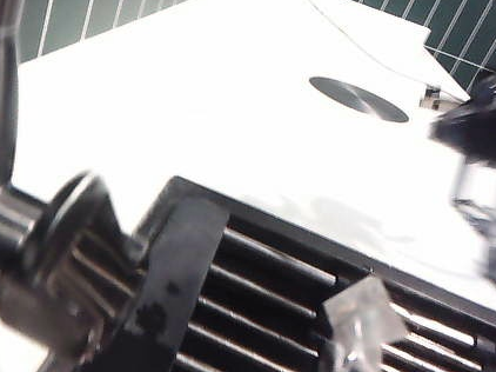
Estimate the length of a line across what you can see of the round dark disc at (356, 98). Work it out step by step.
Real size: about 16.2 cm
Endpoints: (311, 79), (407, 120)
Size in the image = sqrt((407 - 311)^2 + (120 - 79)^2) = 104 px
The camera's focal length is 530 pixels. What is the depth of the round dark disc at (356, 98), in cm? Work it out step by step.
Distance from the camera = focal length * real size / size in the image = 530 * 16.2 / 104 = 82.6 cm
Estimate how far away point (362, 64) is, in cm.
114.9
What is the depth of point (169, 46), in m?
0.78
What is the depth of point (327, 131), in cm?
66.1
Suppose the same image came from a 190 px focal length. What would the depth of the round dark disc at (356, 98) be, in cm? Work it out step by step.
Distance from the camera = focal length * real size / size in the image = 190 * 16.2 / 104 = 29.6 cm
